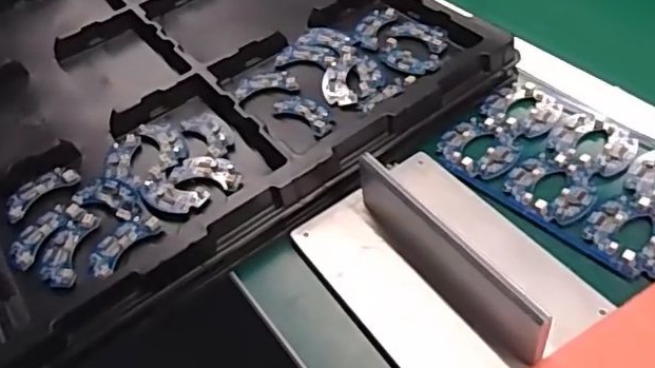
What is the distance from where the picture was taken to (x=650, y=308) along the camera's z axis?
0.417 meters

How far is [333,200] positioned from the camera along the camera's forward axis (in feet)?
1.700

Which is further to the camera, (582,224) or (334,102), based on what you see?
(334,102)

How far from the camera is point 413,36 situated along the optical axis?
62.1cm

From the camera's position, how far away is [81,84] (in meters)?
0.639

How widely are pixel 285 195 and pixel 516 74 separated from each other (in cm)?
27.4

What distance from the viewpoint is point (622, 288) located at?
44.2 centimetres

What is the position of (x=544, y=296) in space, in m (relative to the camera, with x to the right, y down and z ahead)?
(0.147, 0.074, 0.431)

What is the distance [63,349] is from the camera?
1.417 ft

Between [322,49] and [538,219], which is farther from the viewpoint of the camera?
[322,49]

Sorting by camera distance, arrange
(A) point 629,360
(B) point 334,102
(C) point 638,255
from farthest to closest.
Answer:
(B) point 334,102
(C) point 638,255
(A) point 629,360

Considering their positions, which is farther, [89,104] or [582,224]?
[89,104]

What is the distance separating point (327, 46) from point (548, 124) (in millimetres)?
229

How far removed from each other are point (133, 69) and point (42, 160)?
163 mm

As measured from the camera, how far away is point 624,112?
1.817 feet

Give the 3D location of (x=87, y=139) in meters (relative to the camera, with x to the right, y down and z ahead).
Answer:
(-0.231, -0.044, 0.582)

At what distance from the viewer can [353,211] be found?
20.03 inches

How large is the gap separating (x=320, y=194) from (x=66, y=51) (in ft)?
1.181

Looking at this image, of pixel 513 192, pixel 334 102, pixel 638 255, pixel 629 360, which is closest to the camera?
pixel 629 360

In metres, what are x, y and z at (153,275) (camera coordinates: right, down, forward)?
(-0.125, 0.064, 0.449)

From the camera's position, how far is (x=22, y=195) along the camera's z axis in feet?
1.729

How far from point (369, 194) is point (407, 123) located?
79mm

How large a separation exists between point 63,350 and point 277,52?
0.339 meters
